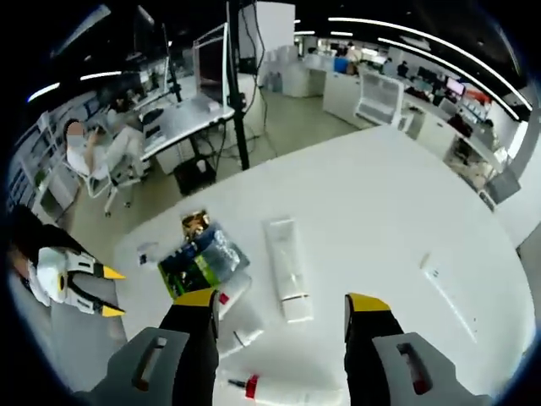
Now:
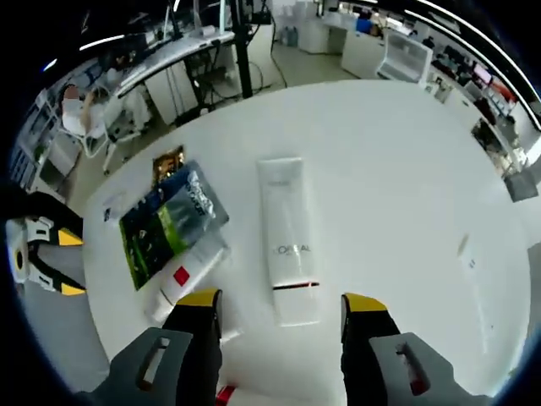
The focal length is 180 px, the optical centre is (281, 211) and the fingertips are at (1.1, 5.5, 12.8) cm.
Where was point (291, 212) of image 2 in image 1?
[289, 256]
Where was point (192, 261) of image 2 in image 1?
[229, 290]
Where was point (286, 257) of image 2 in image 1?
[288, 282]
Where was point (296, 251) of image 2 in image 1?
[293, 278]
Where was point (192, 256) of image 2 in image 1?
[229, 287]
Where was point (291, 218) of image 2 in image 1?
[289, 259]
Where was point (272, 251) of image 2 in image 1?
[279, 279]
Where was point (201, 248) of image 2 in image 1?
[234, 281]
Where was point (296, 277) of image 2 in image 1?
[295, 293]
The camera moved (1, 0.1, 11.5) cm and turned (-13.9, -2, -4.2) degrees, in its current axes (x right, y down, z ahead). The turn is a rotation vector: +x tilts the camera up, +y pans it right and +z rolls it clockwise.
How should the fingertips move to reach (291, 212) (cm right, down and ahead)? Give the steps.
Match in image 1: (289, 256)
Lens distortion: small
Without the rotation = (289, 256) rotated by (13.9, 2, 4.2) degrees = (293, 212)
Parallax in x = 293 − 291 = 2 px, too small to triangulate
Estimated depth ≈ 17.7 cm
Right of the camera = (x − centre x) × depth ÷ focal length = (291 − 281) × 17.7 ÷ 180 = 1.0 cm
Down from the camera = (y − centre y) × depth ÷ focal length = (212 − 211) × 17.7 ÷ 180 = 0.1 cm
Offset = (right, down, depth) − fingertips = (1.0, 0.1, 17.7) − (1.1, 5.5, 12.8) = (-0.1, -5.4, 4.9) cm
If I closed now, would that point be between the fingertips? no
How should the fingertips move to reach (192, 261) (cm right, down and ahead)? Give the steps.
Match in image 1: (229, 290)
Lens distortion: too large to triangulate
Estimated depth ≈ 14.5 cm
Right of the camera ≈ -8.1 cm
Down from the camera ≈ 4.5 cm
Offset = (right, down, depth) − fingertips = (-8.1, 4.5, 14.5) − (1.1, 5.5, 12.8) = (-9.2, -1.0, 1.7) cm
If I closed now, would that point be between the fingertips? no
